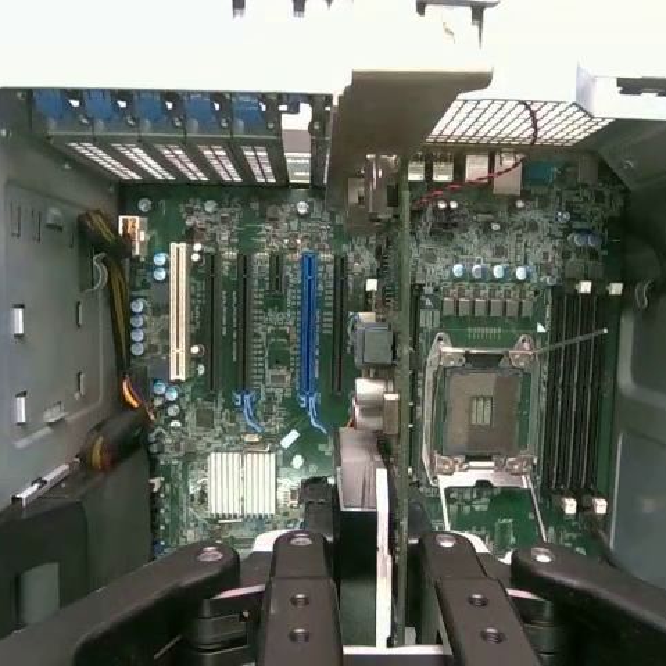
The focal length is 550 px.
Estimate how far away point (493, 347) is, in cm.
35.9
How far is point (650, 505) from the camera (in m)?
0.328
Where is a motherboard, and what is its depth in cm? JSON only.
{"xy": [265, 305], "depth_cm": 35.3}
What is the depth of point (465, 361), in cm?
35.9
